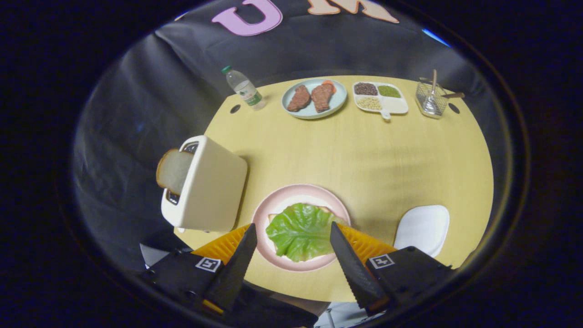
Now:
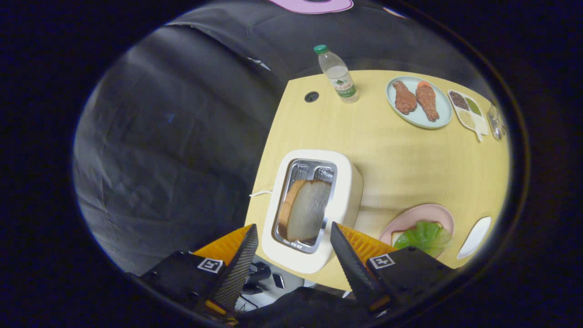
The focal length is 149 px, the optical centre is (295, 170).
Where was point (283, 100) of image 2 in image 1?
[217, 114]
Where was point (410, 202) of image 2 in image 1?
[287, 183]
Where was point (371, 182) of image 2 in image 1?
[254, 169]
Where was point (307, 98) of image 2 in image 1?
[232, 110]
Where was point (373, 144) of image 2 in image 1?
[262, 139]
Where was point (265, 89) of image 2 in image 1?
[207, 103]
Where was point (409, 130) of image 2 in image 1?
[296, 123]
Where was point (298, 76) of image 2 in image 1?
[234, 92]
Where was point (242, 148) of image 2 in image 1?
hidden
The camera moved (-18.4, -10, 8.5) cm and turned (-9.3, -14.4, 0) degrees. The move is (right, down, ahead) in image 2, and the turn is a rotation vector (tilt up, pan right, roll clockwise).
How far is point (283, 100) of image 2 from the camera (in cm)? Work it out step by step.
In image 1: (217, 114)
Lens distortion: too large to triangulate
Estimated depth ≈ 55.0 cm
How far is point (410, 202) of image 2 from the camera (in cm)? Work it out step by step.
In image 1: (287, 183)
Lens distortion: too large to triangulate
Estimated depth ≈ 24.7 cm
